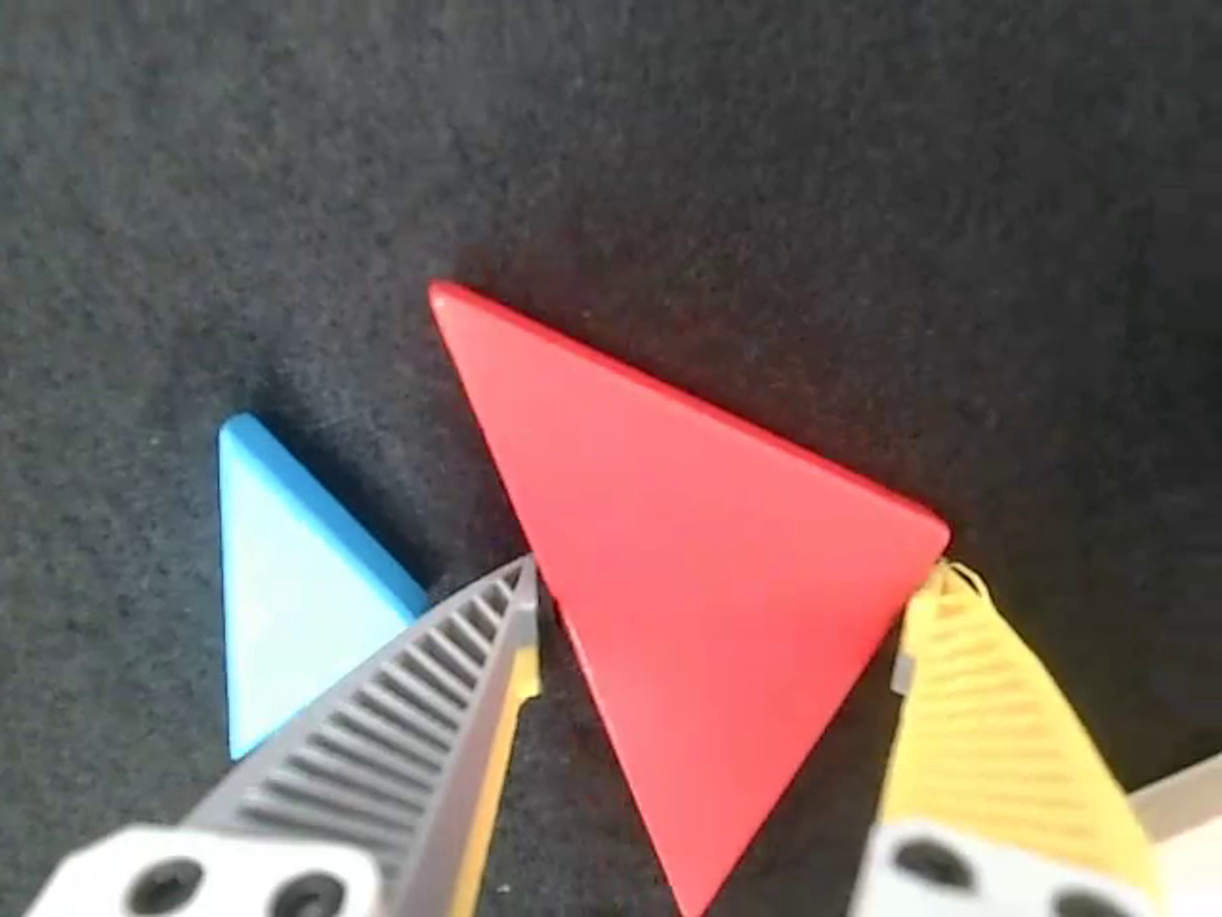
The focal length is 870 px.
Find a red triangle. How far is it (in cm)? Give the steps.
Location: (732, 574)
Edges: (558, 602), (857, 478)
Apparent size = sqrt((857 - 558)**2 + (602 - 478)**2) = 324 px
Actual size ~ 3.9 cm
Distance = focal length * actual size / apparent size = 870 * 3.9 / 324 = 10.5 cm
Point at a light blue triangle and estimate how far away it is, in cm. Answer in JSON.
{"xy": [316, 593], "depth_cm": 11.0}
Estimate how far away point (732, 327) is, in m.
0.106
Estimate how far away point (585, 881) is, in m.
0.136
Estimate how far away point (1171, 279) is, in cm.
10.2
